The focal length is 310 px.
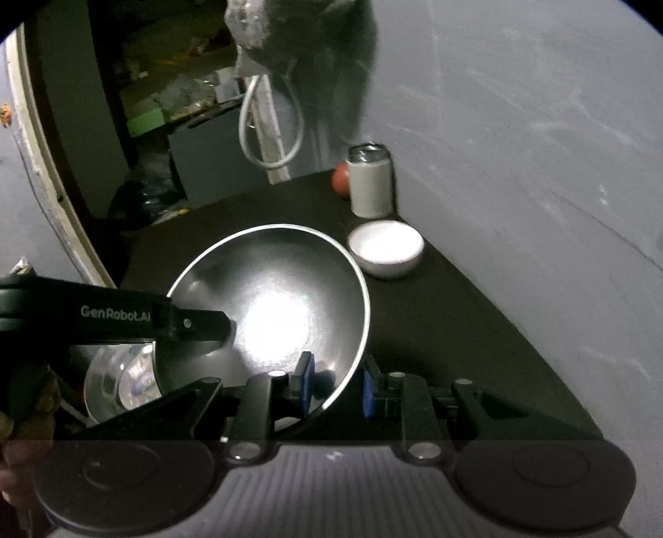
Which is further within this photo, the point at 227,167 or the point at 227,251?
the point at 227,167

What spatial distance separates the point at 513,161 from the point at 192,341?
279mm

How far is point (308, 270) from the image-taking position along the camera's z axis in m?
0.18

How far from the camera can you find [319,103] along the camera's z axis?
2.190ft

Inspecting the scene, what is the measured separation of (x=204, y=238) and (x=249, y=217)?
0.301 feet

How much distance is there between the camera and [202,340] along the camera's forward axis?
0.16 metres

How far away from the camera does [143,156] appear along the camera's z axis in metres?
1.61

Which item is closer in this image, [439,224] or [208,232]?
[439,224]

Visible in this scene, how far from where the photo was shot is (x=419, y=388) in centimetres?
8.7

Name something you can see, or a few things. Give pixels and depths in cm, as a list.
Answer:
- small white bowl (385, 249): 38.0 cm

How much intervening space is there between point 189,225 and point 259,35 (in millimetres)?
383

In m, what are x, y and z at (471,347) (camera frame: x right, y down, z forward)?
(0.127, 0.060, 0.268)

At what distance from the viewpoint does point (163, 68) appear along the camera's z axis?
1355 mm

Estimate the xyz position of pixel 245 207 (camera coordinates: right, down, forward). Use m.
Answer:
(-0.180, -0.150, 0.572)

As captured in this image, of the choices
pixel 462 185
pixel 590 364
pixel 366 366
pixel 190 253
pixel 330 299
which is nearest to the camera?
pixel 366 366

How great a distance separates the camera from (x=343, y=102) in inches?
20.57

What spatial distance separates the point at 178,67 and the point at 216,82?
0.30 m

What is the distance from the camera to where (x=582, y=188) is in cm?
16.0
